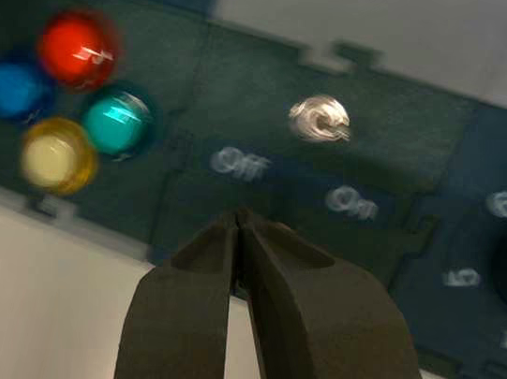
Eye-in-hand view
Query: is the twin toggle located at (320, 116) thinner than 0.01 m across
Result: Nope
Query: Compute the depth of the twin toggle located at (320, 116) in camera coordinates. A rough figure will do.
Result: About 0.15 m from the camera.
